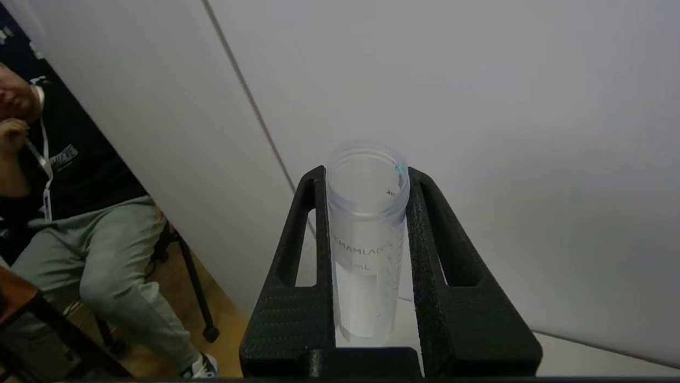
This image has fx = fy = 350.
need distance the point at [212, 365] to the point at [467, 217]
(A) 48.6 centimeters
(B) 79.5 centimeters
(C) 29.7 centimeters
(D) 130.2 centimeters
D
need distance the point at [445, 83] to the point at [385, 61]
(A) 1.4 centimeters
(B) 0.8 centimeters
(C) 4.6 centimeters
(D) 2.5 centimeters
C
need distance the point at [247, 241] to the point at [532, 305]
(A) 15.9 centimeters
(B) 43.6 centimeters
(C) 26.3 centimeters
(D) 72.3 centimeters
B
how far past the point at [467, 217] is the point at [247, 241], depth-wise
(A) 13.5 centimeters
(B) 28.8 centimeters
(C) 61.4 centimeters
B
How far from the camera would you say the point at [445, 83] is?
(A) 14.9 centimeters
(B) 24.6 centimeters
B
Is the point at [491, 78] further away from the camera than the point at [532, 305]?
(A) No
(B) Yes
A
quick q: the point at [385, 61] under 20 centimeters from the cam?
(A) Yes
(B) No
B
